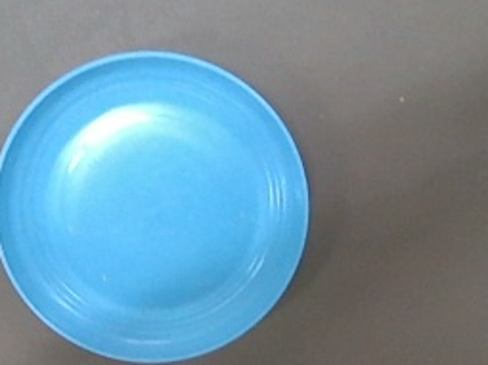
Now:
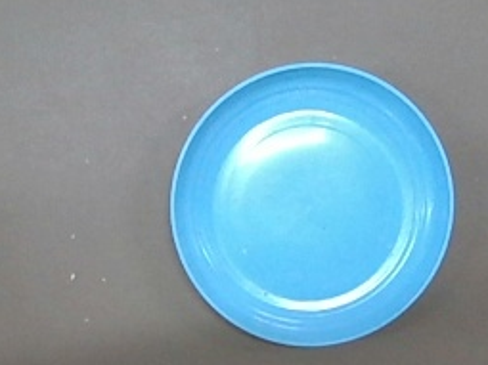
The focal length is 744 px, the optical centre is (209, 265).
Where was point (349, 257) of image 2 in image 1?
[214, 245]
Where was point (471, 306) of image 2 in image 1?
[360, 248]
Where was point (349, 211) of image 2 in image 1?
[197, 198]
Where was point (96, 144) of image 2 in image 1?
out of view
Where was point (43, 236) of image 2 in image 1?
out of view
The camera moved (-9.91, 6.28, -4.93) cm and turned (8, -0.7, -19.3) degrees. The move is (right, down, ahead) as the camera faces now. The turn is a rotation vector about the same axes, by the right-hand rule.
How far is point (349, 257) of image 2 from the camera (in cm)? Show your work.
In image 1: (214, 245)
Lens distortion: small
With the camera's turn undone = (214, 245) rotated by (-8, 0.7, 19.3) degrees = (212, 352)
Disparity in x = 212 − 349 = -137 px
Pixels from centre = 212 − 209 = 3 px
Depth = (focal length × move right − pixels from centre × move ahead) ÷ disparity = (744 × (-9.91) − 3 × (-4.93)) ÷ (-137) = (-7373.04 − (-14.79)) ÷ (-137) = -7358.25 ÷ (-137) = 53.7 cm
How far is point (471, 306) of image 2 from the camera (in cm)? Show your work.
In image 1: (360, 248)
Lens distortion: small
With the camera's turn undone = (360, 248) rotated by (-8, 0.7, 19.3) degrees = (351, 404)
Disparity in x = 351 − 471 = -120 px
Pixels from centre = 351 − 209 = 142 px
Depth = (focal length × move right − pixels from centre × move ahead) ÷ disparity = (744 × (-9.91) − 142 × (-4.93)) ÷ (-120) = (-7373.04 − (-700.06)) ÷ (-120) = -6672.98 ÷ (-120) = 55.6 cm
